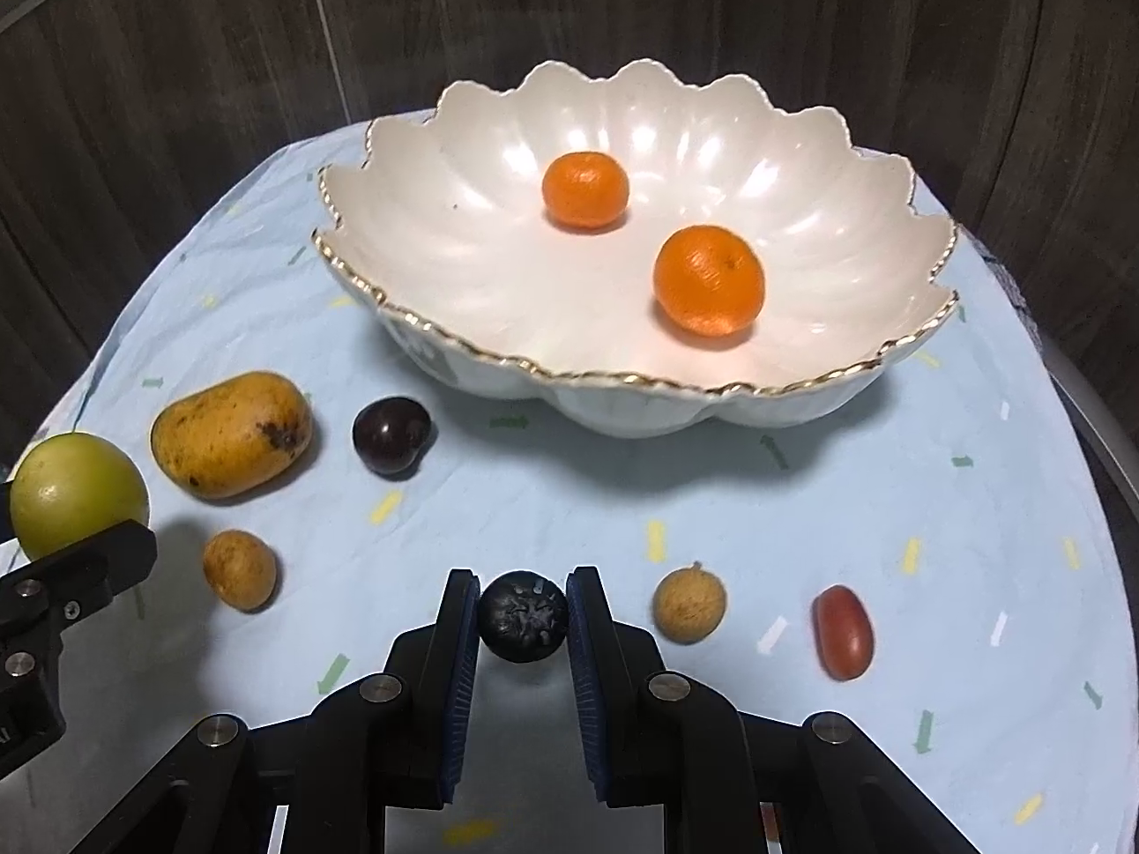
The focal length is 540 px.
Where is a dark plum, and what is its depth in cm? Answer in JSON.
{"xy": [392, 436], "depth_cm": 18.6}
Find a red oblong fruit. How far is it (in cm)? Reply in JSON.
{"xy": [844, 630], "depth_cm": 13.5}
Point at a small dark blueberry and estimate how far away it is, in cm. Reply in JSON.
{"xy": [521, 616], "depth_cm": 11.2}
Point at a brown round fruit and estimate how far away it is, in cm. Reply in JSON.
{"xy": [241, 568], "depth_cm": 15.6}
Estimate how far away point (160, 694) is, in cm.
14.6
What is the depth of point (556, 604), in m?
0.115
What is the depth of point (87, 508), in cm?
11.2
